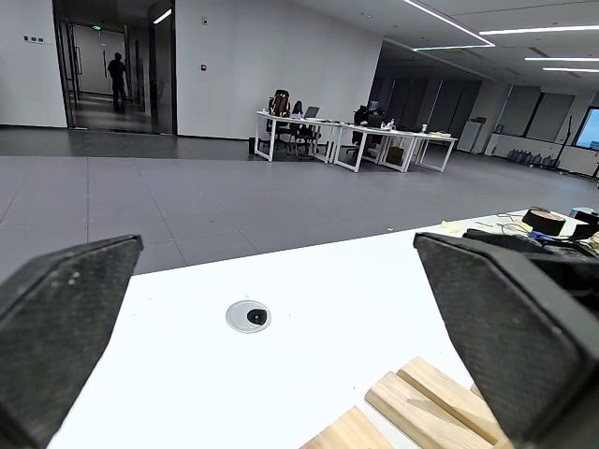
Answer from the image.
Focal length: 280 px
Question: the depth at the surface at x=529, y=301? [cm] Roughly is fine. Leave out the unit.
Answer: 6

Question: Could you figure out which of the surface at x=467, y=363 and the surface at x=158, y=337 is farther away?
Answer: surface at x=158, y=337

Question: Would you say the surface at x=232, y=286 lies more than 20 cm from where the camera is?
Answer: yep

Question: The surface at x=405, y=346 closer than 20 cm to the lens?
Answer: nope

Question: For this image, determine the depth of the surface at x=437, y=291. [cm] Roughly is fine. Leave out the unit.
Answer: 9

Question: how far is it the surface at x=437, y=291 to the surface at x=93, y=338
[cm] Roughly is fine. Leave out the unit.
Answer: 9

